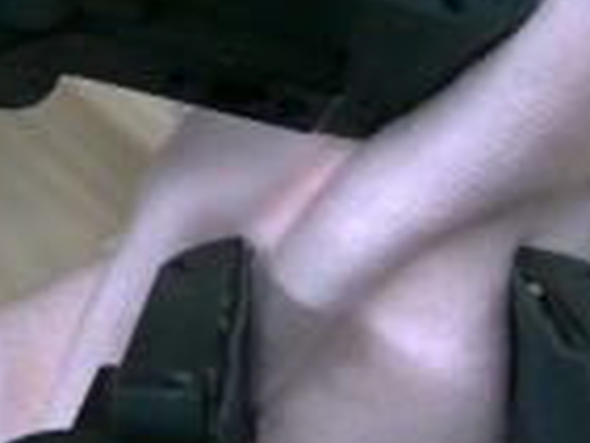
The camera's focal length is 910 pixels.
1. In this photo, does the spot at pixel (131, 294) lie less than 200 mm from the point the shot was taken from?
Yes.
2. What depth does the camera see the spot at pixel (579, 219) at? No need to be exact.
Approximately 93 mm.
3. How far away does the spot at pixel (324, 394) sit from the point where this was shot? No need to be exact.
Approximately 92 mm.
